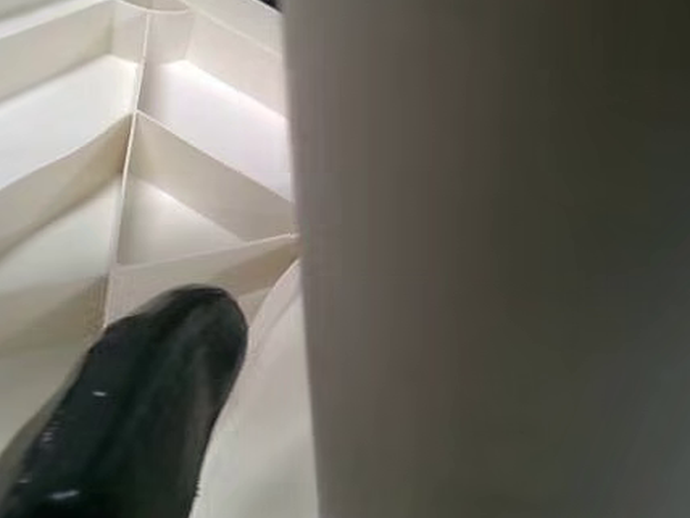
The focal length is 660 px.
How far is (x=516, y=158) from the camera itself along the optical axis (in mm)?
72

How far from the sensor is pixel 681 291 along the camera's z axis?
0.06 meters

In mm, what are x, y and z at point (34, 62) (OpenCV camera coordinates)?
(-135, -85, 279)

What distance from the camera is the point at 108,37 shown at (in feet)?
1.05

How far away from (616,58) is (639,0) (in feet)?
0.06

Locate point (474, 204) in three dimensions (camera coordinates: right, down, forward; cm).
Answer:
(1.6, -0.7, 7.8)

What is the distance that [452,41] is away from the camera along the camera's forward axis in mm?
96

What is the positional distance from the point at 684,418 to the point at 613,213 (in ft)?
0.07

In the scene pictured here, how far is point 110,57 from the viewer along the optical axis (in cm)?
32.4

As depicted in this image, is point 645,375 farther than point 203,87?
No

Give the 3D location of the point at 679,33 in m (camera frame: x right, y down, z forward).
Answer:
(0.029, -0.019, 0.055)

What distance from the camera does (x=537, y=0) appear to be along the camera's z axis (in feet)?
0.27

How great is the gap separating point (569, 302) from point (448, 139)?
0.155 feet

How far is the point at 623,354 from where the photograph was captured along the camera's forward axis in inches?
2.71

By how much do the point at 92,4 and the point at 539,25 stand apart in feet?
0.93

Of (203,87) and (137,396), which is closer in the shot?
(137,396)

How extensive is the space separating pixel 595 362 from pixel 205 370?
45 mm

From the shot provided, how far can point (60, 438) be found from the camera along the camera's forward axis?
0.06m

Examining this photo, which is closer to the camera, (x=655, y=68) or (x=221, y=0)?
(x=655, y=68)

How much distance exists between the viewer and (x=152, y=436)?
6.6 centimetres

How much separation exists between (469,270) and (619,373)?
0.02 metres
